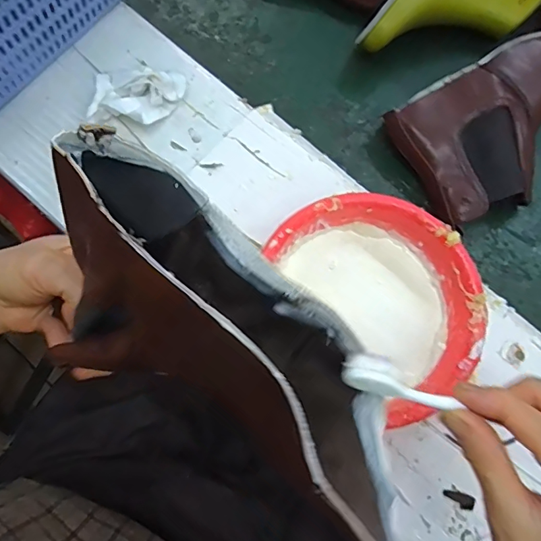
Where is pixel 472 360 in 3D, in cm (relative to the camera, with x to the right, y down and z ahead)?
(16.3, 7.2, 39.1)

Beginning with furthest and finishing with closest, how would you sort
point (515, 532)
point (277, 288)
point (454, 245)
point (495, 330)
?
point (495, 330) > point (454, 245) > point (515, 532) > point (277, 288)

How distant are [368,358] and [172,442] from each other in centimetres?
30.5

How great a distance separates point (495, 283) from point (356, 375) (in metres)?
0.335

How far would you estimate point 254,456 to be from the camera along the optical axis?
0.488 metres

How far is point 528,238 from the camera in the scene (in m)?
0.536

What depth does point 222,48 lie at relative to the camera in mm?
571

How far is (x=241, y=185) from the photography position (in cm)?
48.5

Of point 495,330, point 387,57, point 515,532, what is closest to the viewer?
point 515,532

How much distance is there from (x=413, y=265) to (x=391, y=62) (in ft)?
0.930

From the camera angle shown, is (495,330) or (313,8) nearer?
(495,330)

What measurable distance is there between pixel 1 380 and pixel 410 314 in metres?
1.047

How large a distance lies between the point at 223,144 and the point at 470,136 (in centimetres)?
25.9

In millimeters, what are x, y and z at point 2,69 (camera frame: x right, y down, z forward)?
(-258, -194, 434)

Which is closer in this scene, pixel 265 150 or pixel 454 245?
pixel 454 245

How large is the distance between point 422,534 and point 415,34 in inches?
21.62

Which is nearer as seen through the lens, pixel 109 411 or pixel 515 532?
pixel 515 532

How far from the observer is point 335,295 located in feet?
1.435

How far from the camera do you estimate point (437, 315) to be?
1.446 feet

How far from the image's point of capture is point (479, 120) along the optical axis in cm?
50.1

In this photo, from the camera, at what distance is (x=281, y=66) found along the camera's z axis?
22.52 inches

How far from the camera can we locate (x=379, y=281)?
0.447m

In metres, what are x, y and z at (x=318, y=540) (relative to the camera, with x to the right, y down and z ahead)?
(0.047, 0.267, 0.473)
